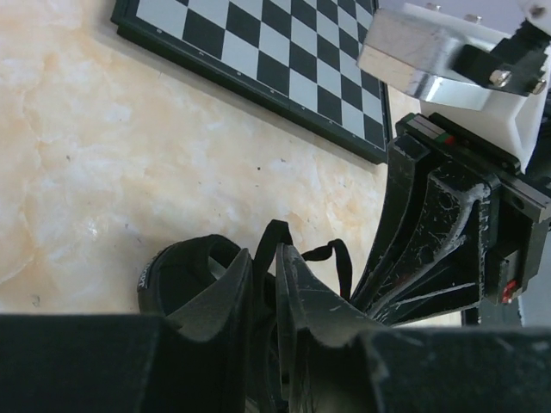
**Question:** How far is the spot at pixel 367,207 from the spot at pixel 351,243 (centimeters)? Roughly is fine.
**Answer:** about 6cm

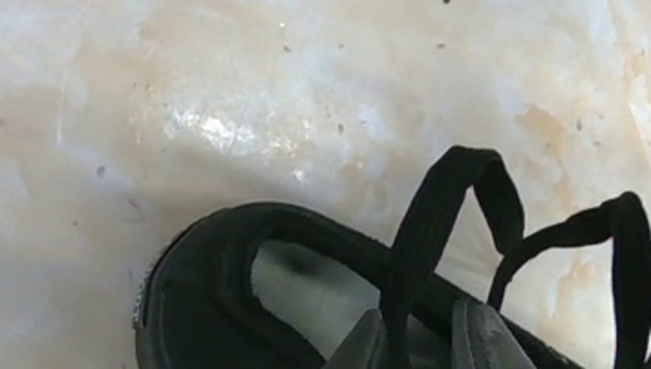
**Question:** How far is the spot at pixel 352,185 from the spot at pixel 191,218 (centimeters)? Roughly is fine.
**Answer:** about 5cm

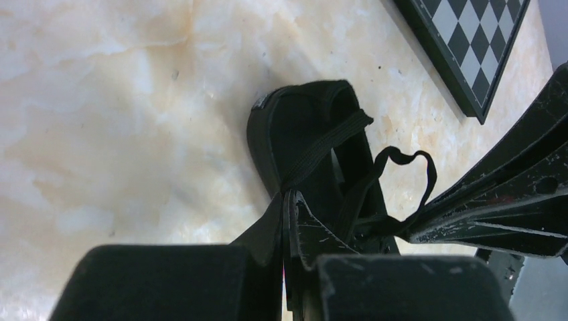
**Question:** How far is the spot at pixel 416,109 from the spot at pixel 553,235 (centimeters)? Roughly is fine.
**Answer:** about 19cm

